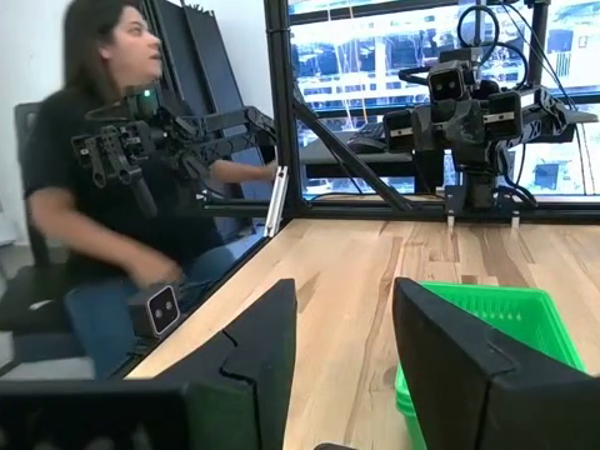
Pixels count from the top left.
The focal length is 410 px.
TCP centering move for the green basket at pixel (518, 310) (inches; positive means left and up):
-7.3, -6.0
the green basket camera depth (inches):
15.0
